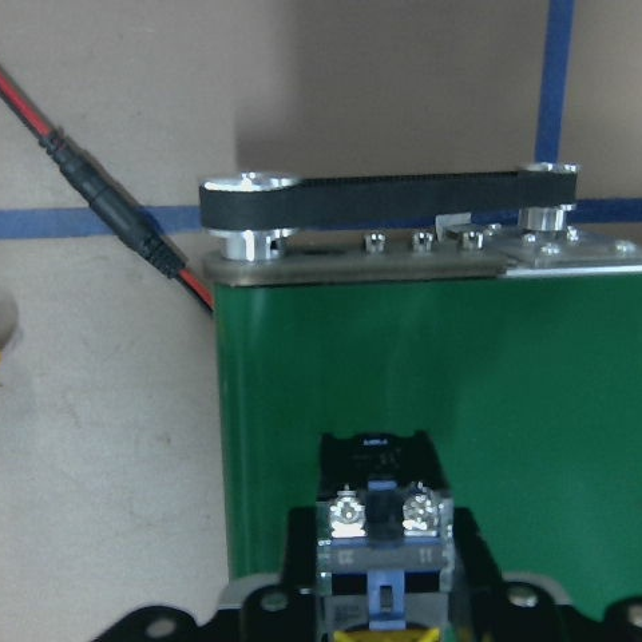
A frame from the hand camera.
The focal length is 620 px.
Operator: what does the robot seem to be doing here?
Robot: it seems to be holding a small electrical part with screw terminals over a conveyor belt.
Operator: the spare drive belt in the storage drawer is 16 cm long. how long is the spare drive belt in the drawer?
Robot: the spare drive belt is 16 cm long.
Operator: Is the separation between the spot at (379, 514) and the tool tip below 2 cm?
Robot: nope
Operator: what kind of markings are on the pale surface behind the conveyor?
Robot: there are straight blue lines that look like strips of tape.
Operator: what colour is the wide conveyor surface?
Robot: green
